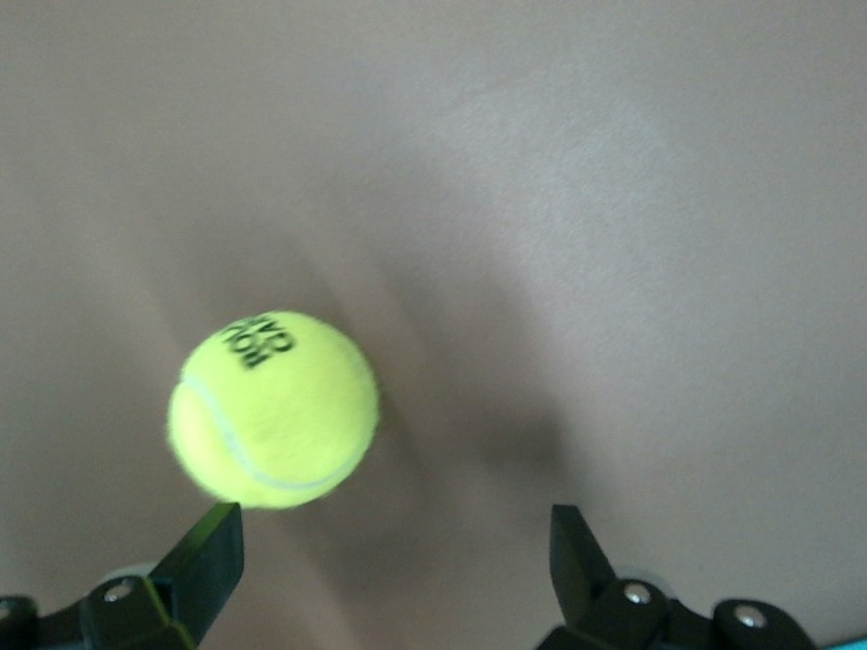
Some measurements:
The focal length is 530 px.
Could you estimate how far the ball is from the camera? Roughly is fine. Approx. 15 centimeters.
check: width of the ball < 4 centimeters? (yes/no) No.
